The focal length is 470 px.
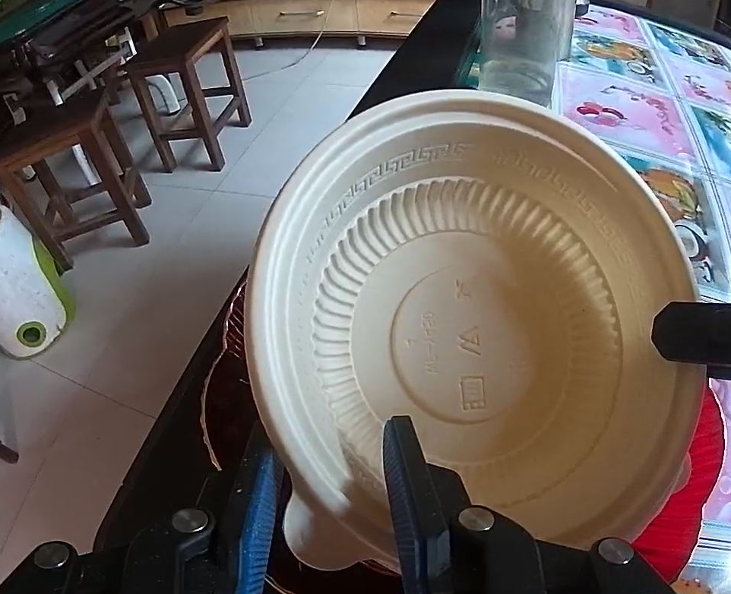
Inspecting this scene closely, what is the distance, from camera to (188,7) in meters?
1.494

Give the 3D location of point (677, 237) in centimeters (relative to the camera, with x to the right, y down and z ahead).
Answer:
(10.8, -2.1, 13.4)

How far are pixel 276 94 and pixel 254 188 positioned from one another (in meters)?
0.648

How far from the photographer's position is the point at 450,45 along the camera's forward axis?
1.427 ft

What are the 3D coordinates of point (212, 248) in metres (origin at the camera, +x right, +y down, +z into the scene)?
(-0.445, -0.145, 1.315)

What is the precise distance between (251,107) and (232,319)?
185.9 centimetres

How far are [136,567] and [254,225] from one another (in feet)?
4.444

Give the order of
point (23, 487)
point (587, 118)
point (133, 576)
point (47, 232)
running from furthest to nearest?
point (47, 232)
point (23, 487)
point (587, 118)
point (133, 576)

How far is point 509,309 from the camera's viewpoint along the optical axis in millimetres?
164

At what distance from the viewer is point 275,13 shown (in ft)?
6.776

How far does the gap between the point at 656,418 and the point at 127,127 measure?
221.3cm

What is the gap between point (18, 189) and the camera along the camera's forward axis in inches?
42.82

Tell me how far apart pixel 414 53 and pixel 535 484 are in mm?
420

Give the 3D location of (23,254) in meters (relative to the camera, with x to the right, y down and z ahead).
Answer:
(-0.914, -0.123, 1.013)

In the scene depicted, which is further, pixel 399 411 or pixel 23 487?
pixel 23 487

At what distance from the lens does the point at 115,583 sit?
0.198ft

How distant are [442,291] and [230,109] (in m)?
1.713

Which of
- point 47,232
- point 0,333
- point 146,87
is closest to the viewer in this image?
point 0,333

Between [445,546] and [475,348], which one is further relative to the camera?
[475,348]

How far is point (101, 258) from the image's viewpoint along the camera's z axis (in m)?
1.330

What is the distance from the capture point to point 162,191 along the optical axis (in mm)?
1508

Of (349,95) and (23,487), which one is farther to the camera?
(349,95)

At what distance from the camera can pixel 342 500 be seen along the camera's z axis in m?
0.100
